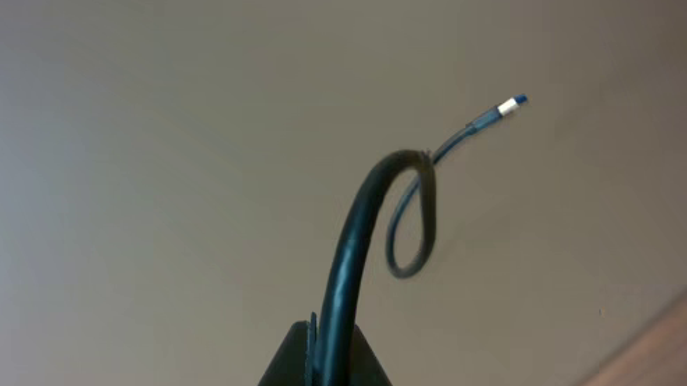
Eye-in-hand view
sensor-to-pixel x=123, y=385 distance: 0.523 m.
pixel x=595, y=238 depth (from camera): 0.457 m.
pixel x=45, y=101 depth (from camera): 0.399 m.
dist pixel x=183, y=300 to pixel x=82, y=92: 0.231 m.
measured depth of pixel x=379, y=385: 0.066 m.
